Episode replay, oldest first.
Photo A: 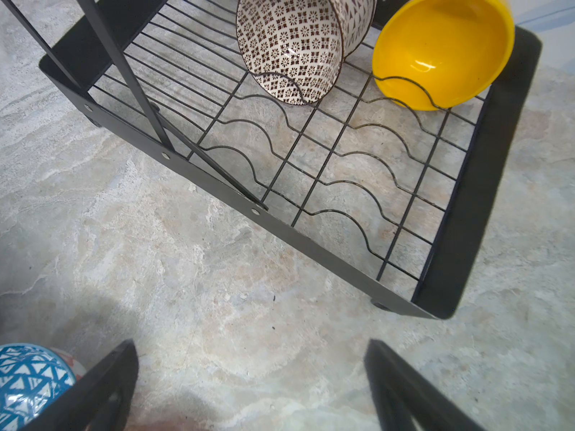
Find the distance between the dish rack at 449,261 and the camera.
Depth: 21.8 cm.
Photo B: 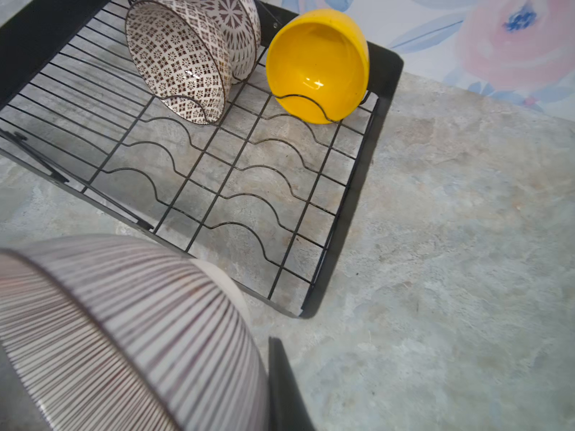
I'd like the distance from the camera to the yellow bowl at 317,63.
Estimated at 28.1 cm.
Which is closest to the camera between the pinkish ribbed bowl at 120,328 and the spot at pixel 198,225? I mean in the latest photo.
Should be the pinkish ribbed bowl at 120,328.
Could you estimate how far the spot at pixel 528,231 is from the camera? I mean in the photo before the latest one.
Roughly 29.3 cm from the viewpoint.
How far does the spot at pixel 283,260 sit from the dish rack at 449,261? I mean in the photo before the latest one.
Approximately 14.0 cm.
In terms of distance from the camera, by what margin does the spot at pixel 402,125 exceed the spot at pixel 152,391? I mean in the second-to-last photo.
About 9.9 cm further away.
